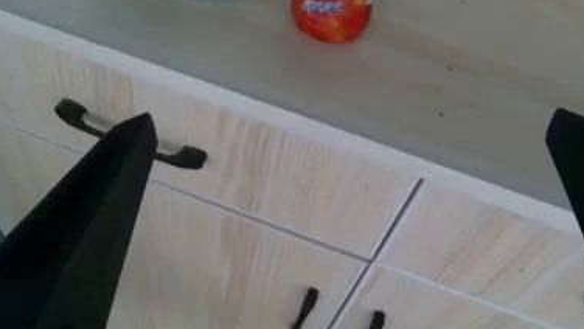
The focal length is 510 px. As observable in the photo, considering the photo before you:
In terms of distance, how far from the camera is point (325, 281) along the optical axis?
0.54m

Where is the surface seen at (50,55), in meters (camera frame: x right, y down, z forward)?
(-0.175, -0.080, 0.377)

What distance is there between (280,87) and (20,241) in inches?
12.05

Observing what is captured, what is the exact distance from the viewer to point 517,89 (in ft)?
1.36

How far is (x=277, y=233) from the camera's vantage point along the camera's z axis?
0.49m

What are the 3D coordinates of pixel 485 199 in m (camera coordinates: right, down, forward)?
(0.141, 0.025, 0.368)

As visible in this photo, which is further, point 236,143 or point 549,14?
point 549,14

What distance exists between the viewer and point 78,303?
0.08 metres

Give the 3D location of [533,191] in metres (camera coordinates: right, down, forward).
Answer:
(0.172, 0.019, 0.358)

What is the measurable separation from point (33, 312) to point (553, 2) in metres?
0.55

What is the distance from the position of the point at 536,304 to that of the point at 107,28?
0.44m

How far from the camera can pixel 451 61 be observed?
421mm

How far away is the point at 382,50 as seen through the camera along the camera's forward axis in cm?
41.5

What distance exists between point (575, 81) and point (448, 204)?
0.17m

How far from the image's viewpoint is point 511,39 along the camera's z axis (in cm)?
44.9

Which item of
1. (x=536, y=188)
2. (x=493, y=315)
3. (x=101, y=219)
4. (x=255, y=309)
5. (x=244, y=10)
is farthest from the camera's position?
(x=255, y=309)

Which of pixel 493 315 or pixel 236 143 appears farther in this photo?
pixel 493 315

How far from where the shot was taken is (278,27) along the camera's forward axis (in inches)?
16.22

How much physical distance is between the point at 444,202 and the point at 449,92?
0.09 meters

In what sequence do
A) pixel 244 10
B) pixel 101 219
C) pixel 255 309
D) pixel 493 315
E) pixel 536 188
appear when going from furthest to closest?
1. pixel 255 309
2. pixel 493 315
3. pixel 244 10
4. pixel 536 188
5. pixel 101 219

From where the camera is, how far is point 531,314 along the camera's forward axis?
0.48 metres

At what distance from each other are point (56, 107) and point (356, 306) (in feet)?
1.19

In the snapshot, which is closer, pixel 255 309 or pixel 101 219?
pixel 101 219
